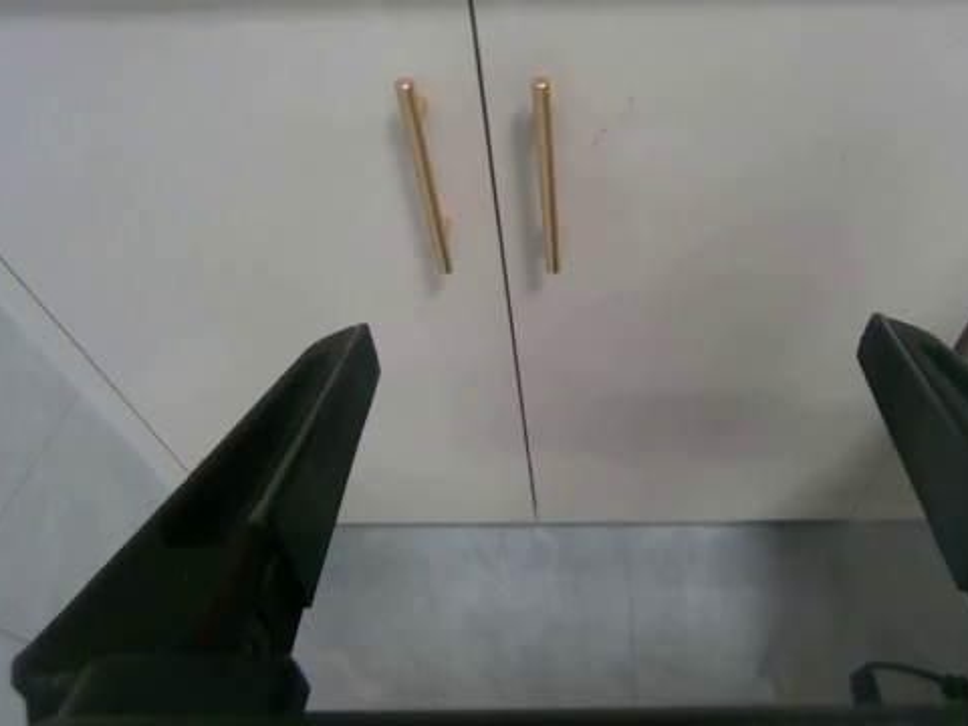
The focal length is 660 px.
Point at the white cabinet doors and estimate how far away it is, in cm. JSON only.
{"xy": [474, 172], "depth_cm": 44.3}
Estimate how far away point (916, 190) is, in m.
0.459
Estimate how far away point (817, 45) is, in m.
0.378
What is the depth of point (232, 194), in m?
0.457
